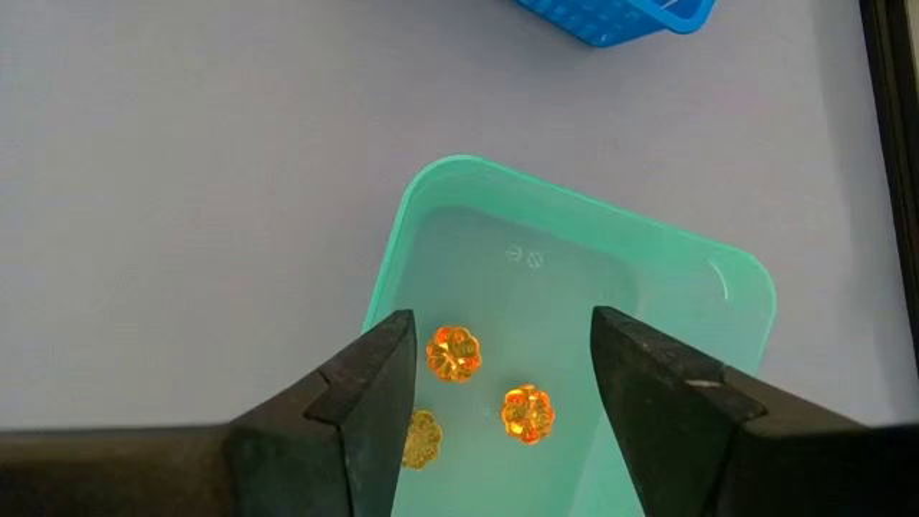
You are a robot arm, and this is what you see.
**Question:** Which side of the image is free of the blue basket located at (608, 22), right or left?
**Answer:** left

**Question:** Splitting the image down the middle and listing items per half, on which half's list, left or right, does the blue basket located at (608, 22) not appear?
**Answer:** left

